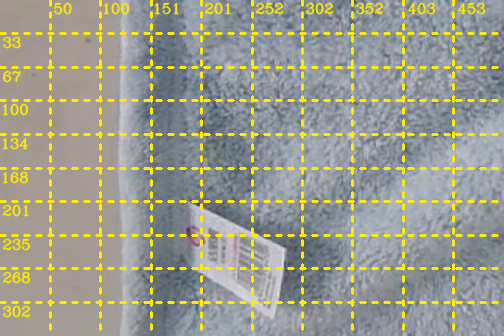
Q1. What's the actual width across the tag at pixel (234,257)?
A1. 1.5 inches

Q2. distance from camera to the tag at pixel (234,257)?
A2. 10.6 inches

